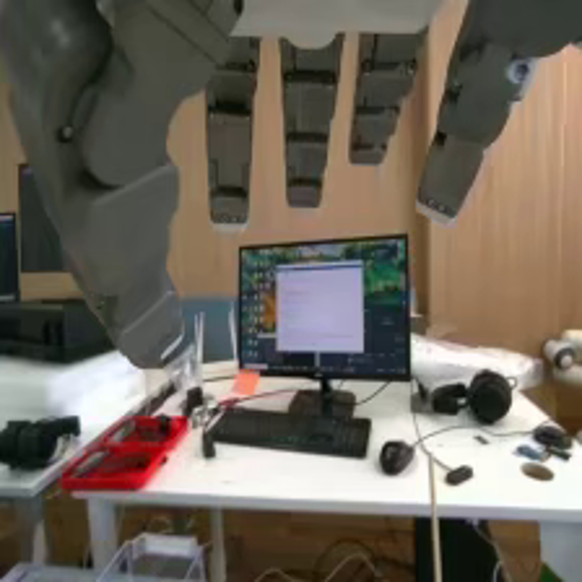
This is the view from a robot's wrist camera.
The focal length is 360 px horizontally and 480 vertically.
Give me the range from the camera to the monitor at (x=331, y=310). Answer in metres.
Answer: 1.069 m
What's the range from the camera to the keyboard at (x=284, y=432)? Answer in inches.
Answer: 37.2 in
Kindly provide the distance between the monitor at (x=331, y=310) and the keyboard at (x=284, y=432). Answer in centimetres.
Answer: 30.2 cm
